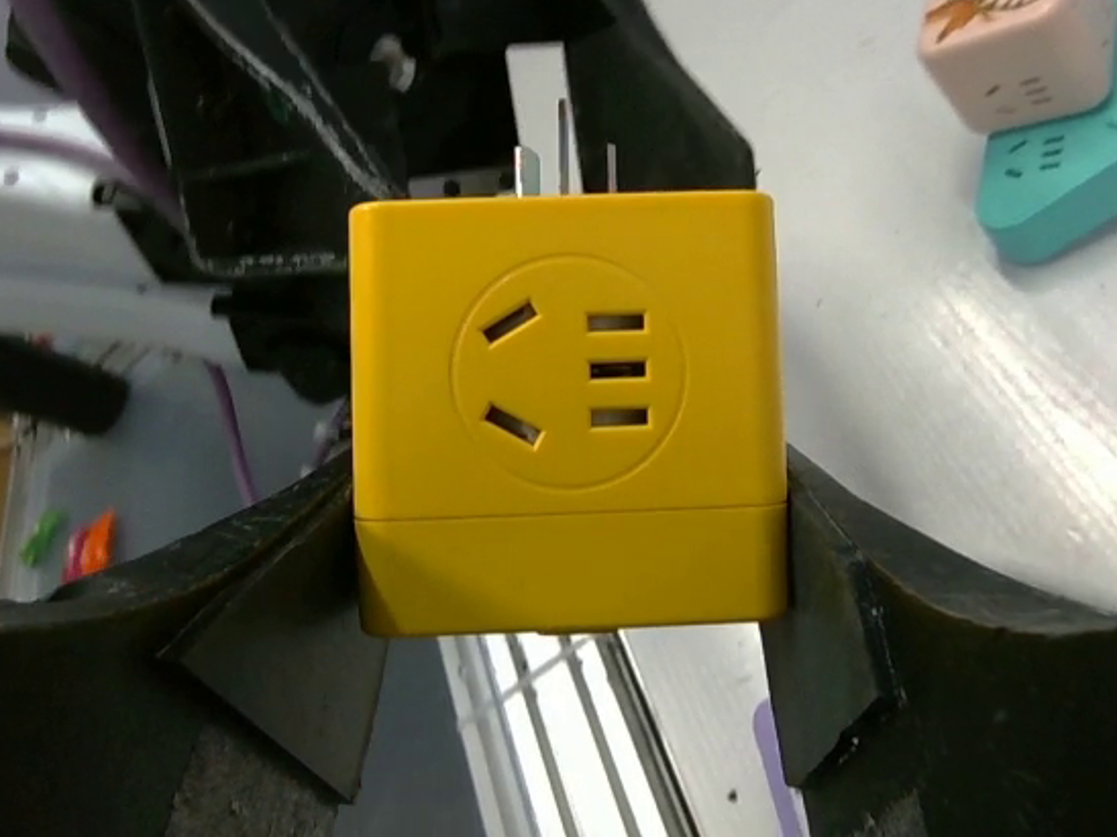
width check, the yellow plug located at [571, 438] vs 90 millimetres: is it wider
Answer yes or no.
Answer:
No
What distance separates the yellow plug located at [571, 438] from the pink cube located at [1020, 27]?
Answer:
Approx. 0.276 metres
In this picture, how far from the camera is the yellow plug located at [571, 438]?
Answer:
Approx. 0.105 metres
